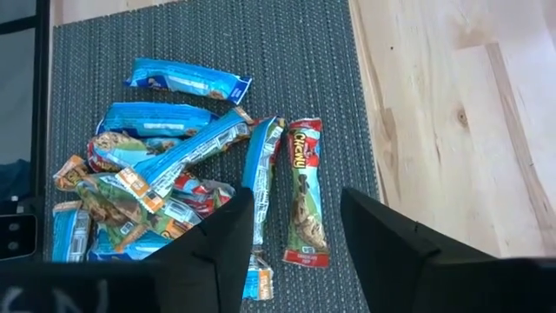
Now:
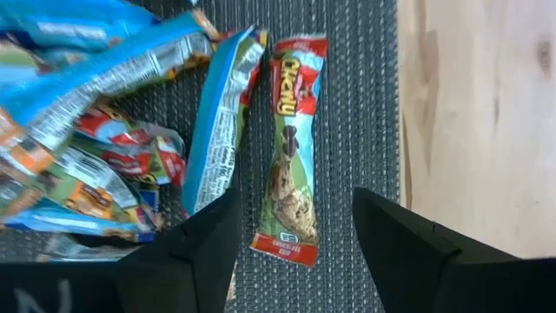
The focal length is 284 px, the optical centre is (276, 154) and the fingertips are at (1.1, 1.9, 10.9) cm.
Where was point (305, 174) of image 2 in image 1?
[315, 205]
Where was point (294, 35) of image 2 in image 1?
[301, 118]
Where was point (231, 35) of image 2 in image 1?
[261, 120]
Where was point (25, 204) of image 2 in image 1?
[134, 237]
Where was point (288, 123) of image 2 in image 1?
[301, 173]
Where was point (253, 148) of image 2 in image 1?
[279, 192]
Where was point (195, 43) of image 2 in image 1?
[239, 128]
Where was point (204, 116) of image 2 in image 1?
[249, 172]
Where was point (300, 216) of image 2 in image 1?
[314, 233]
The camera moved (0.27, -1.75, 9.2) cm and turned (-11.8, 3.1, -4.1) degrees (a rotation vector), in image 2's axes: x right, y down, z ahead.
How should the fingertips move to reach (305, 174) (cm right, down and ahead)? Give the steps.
In image 1: (315, 205)
Lens distortion: small
With the camera's turn undone = (315, 205) rotated by (11.8, -3.1, 4.1) degrees = (297, 148)
Disparity in y = 148 - 174 = -26 px
Pixels from centre = 148 - 154 = -6 px
Depth = (focal length * move down - pixels from centre * move ahead) / disparity = (284 * (-1.75) - (-6) * 9.2) / (-26) = (-497 - (-55.2)) / (-26) = -441.8 / (-26) = 17.0 cm
Right of the camera = (x - centre x) * depth / focal length = (305 - 276) * 17.0 / 284 = 1.7 cm
Down from the camera = (y - centre y) * depth / focal length = (174 - 154) * 17.0 / 284 = 1.2 cm
From the fingertips = (right, down, depth) - fingertips = (1.7, 1.2, 17.0) - (1.1, 1.9, 10.9) = (0.6, -0.7, 6.1) cm
Between the fingers? no
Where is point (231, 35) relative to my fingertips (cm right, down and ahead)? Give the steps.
In image 1: (261, 120)
Lens distortion: small, but the shift is too small to rely on once the turn is undone
Estimated depth: about 17.9 cm
Right of the camera = (x - centre x) * depth / focal length = (231 - 276) * 17.9 / 284 = -2.8 cm
Down from the camera = (y - centre y) * depth / focal length = (35 - 154) * 17.9 / 284 = -7.5 cm
From the fingertips = (right, down, depth) - fingertips = (-2.8, -7.5, 17.9) - (1.1, 1.9, 10.9) = (-3.9, -9.4, 7.0) cm
Between the fingers? no
